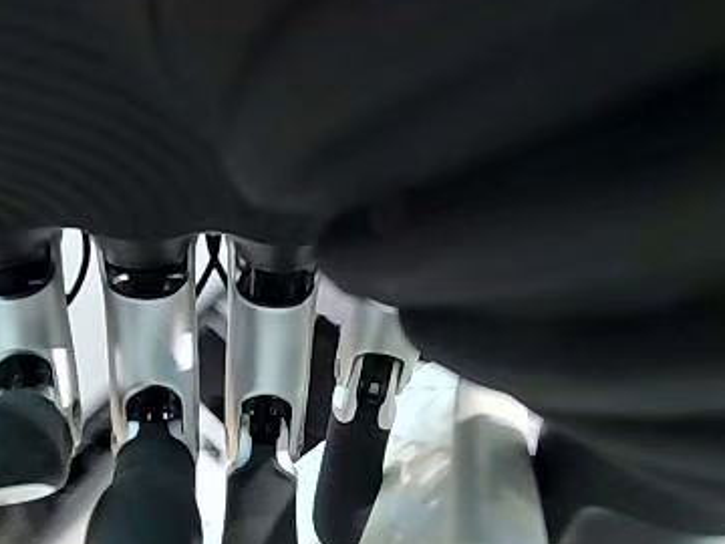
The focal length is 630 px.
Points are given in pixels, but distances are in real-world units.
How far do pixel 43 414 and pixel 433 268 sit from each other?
0.07 m

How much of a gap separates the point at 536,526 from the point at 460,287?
0.04m

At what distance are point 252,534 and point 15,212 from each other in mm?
71

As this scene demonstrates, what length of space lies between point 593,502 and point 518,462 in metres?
0.01

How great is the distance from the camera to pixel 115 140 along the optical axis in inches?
2.74

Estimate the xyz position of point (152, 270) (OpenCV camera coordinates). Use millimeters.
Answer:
(-40, 0, 116)

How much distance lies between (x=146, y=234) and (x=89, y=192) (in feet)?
0.04

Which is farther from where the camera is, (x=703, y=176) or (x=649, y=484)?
(x=649, y=484)

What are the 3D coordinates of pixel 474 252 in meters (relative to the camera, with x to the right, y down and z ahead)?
(0.011, -0.002, 0.065)

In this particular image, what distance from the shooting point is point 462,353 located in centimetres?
7.5

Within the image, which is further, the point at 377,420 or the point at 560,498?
the point at 377,420

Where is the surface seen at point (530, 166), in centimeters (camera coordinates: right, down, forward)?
(1.4, -0.9, 6.0)

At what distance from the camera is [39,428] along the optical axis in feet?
0.32

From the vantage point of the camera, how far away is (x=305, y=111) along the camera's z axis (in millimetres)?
62

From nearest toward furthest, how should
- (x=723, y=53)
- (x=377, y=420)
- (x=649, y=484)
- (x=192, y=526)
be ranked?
(x=723, y=53)
(x=649, y=484)
(x=192, y=526)
(x=377, y=420)

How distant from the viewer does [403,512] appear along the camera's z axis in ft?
0.37

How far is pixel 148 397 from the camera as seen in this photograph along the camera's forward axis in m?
0.13

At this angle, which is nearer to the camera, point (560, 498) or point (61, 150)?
point (61, 150)

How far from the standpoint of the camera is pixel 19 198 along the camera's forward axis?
0.258 feet

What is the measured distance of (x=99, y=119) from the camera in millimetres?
67

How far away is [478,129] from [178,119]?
0.03 meters

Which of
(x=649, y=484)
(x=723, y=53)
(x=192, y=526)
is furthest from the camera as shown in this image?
(x=192, y=526)

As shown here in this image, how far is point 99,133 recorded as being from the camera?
0.07 metres
